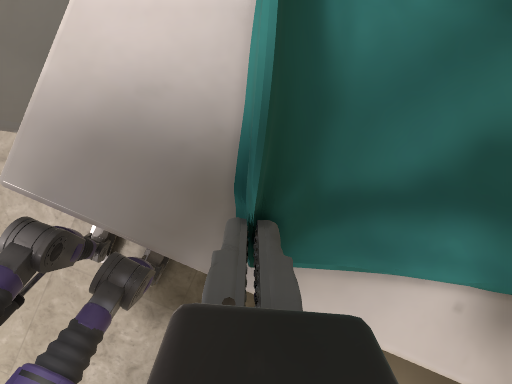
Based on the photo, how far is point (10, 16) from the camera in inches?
9.19

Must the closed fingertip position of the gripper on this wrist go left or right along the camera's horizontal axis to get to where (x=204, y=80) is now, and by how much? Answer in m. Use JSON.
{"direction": "left", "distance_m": 0.032}

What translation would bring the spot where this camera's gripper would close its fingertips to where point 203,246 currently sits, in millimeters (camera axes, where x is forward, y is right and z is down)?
(48, -34, 16)

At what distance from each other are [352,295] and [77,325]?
54.9 cm

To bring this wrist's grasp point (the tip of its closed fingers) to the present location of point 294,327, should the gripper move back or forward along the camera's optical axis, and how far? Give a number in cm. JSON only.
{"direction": "back", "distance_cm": 12.2}

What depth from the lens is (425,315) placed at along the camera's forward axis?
0.23 metres

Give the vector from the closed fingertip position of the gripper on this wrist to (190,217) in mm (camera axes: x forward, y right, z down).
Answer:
(46, -43, -5)

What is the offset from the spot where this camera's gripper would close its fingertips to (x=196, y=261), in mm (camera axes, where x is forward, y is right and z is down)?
(49, -39, 27)

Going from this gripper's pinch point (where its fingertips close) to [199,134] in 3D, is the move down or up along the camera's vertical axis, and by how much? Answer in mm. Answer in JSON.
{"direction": "up", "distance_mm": 61}

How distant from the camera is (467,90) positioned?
0.21 m

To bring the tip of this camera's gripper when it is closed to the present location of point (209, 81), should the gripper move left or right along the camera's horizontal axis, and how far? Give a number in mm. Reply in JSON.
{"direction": "left", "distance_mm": 28}

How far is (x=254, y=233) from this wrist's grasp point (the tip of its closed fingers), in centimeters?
0.3

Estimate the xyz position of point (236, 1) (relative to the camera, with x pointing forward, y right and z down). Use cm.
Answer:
(20.1, -1.3, -12.5)

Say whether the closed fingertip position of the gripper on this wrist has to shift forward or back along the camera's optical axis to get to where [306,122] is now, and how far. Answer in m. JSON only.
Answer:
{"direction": "forward", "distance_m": 0.020}

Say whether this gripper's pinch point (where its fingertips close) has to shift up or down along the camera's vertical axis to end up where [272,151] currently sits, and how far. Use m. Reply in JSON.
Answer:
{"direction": "up", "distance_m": 0.045}

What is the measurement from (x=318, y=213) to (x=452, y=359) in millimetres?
160

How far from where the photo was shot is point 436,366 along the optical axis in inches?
9.08

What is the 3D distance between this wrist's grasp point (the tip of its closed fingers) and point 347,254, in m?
0.07

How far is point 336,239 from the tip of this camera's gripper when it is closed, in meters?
0.06

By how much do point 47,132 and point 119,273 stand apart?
0.51 meters
